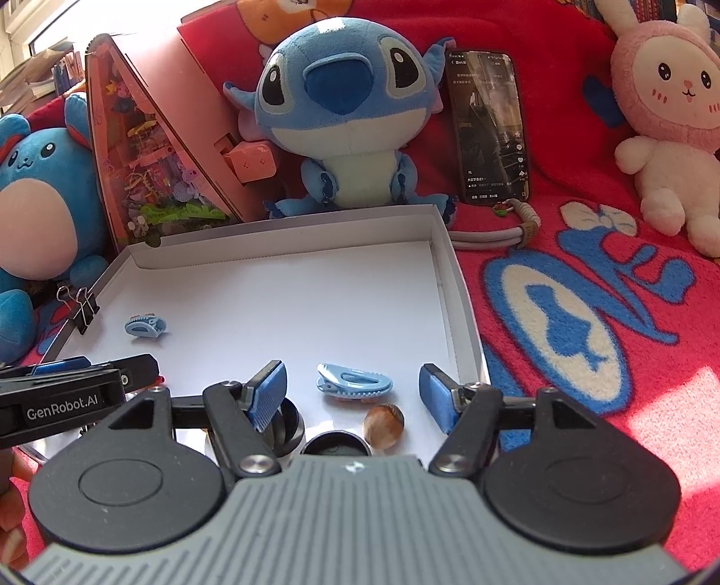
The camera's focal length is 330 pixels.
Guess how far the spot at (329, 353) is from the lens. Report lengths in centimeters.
19.8 centimeters.

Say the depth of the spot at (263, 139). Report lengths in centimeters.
27.3 centimeters.

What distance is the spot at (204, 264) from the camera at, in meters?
0.289 meters.

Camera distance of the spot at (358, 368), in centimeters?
18.7 centimeters.

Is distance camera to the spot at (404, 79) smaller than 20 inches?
Yes.

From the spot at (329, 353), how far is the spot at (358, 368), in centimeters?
2.2 centimeters.

